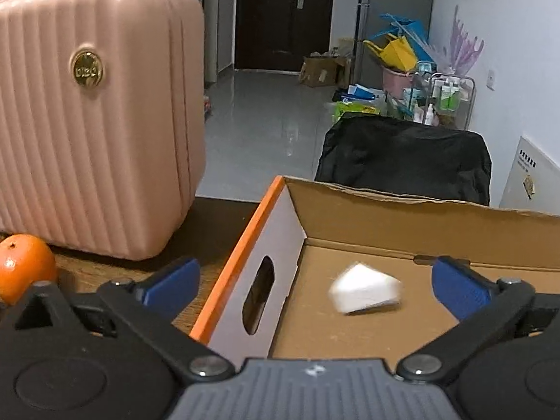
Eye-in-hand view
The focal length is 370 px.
Prompt: How much jaw opening does the white wedge sponge require? Roughly is fine. Write numbers in words.
Response: two inches

Prompt: I want the one farther from the camera, the cardboard box @ (320, 71) or the white wedge sponge.
Response: the cardboard box

Prompt: the depth at the pink suitcase? Roughly is fine. Write numbers in words.
Response: eight inches

